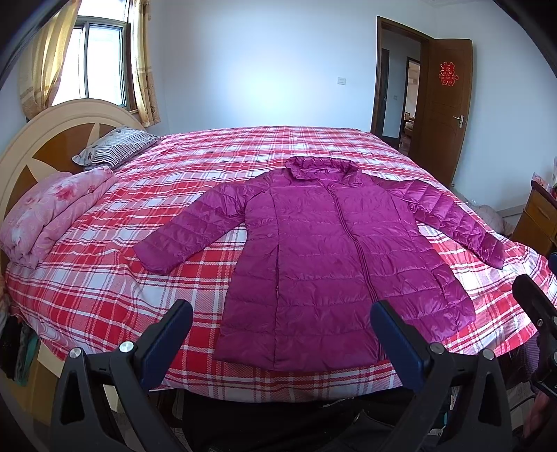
Checking: how far is the spot at 344,377 from my camera right now?
A. 15.0 centimetres
B. 37.7 centimetres
C. 23.8 centimetres
D. 59.7 centimetres
C. 23.8 centimetres
Has the spot at 304,158 got more than 110 centimetres of space between it and the camera?
A. Yes
B. No
B. No
Depth to the spot at 231,68, please.
A. 48.1 centimetres
B. 174.6 centimetres
C. 91.6 centimetres
B. 174.6 centimetres
What's the 3D distance the spot at 304,158 to the spot at 248,122?
A. 105.1 centimetres
B. 191.8 centimetres
B. 191.8 centimetres
Tell me the distance between the camera and the spot at 306,188.
A. 348.7 centimetres
B. 190.2 centimetres
C. 56.6 centimetres
D. 103.8 centimetres
C. 56.6 centimetres
What's the depth of the spot at 434,171 in this frame?
A. 1336.4 centimetres
B. 209.6 centimetres
C. 388.7 centimetres
D. 720.8 centimetres
B. 209.6 centimetres
